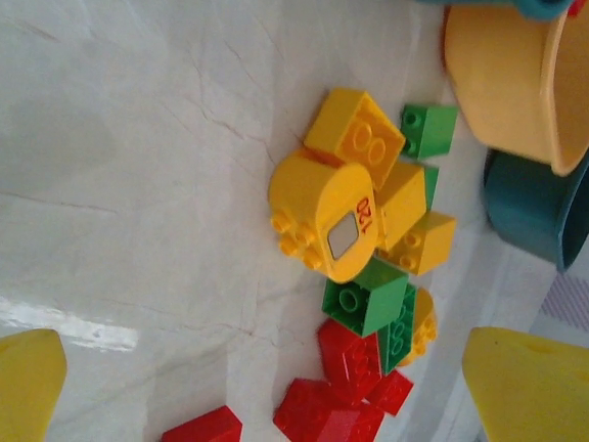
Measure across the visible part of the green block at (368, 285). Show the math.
Real size ≈ 4.4 cm
Endpoints: (348, 327), (381, 261)
Size in pixels = √((381 − 348)² + (327 − 261)²) = 74 px
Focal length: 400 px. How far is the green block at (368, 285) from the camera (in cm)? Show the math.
Depth = focal length × real size ÷ size in pixels = 400 × 4.4 ÷ 74 = 23.8 cm
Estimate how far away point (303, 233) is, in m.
0.175
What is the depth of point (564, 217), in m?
0.295
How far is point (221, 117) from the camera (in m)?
0.161
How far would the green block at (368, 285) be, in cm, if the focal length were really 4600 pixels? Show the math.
Depth = focal length × real size ÷ size in pixels = 4600 × 4.4 ÷ 74 = 273.5 cm
